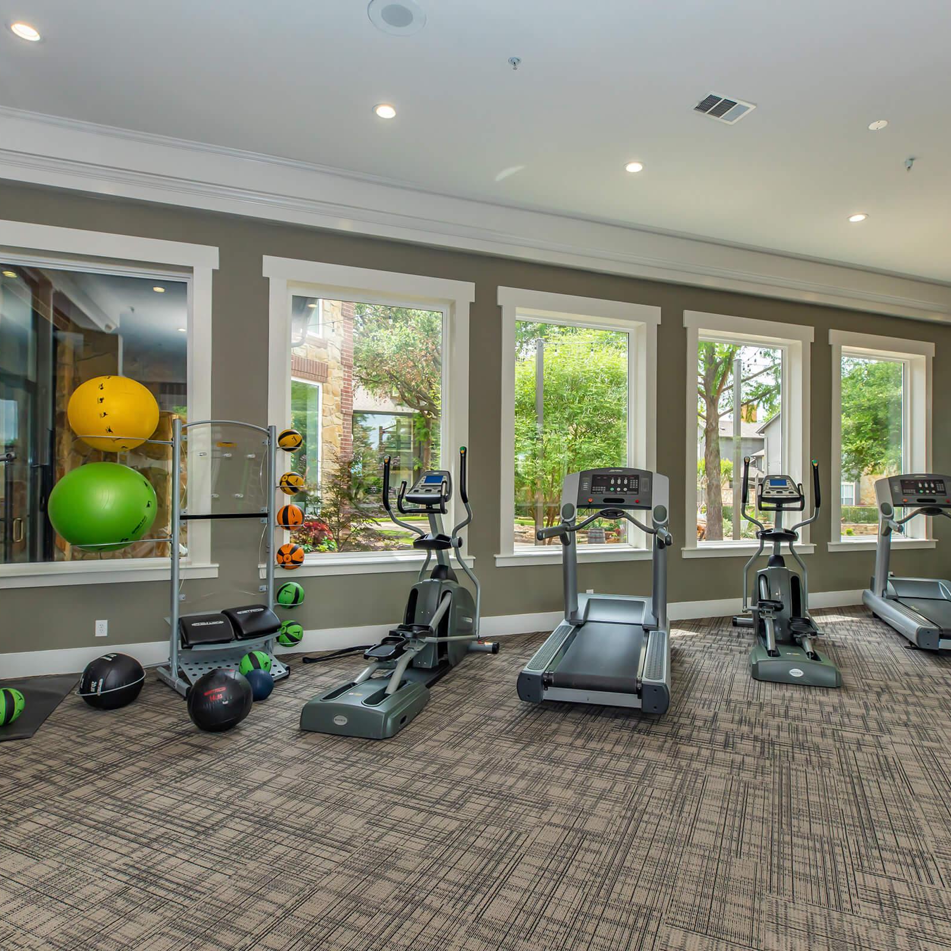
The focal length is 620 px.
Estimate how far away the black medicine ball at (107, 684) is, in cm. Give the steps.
Endpoints: (80, 681), (143, 681)
Actual size ~ 34.1 cm
Size in pixels = 143 - 80 = 63 px
Distance = focal length * actual size / size in pixels = 620 * 34.1 / 63 = 335.6 cm
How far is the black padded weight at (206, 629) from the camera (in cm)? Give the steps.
Endpoints: (180, 631), (232, 626)
Actual size ~ 30.9 cm
Size in pixels = sqrt((232 - 180)**2 + (631 - 626)**2) = 52 px
Distance = focal length * actual size / size in pixels = 620 * 30.9 / 52 = 368.4 cm
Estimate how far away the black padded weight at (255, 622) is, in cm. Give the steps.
Endpoints: (222, 611), (281, 626)
Actual size ~ 37.0 cm
Size in pixels = sqrt((281 - 222)**2 + (626 - 611)**2) = 61 px
Distance = focal length * actual size / size in pixels = 620 * 37.0 / 61 = 376.1 cm
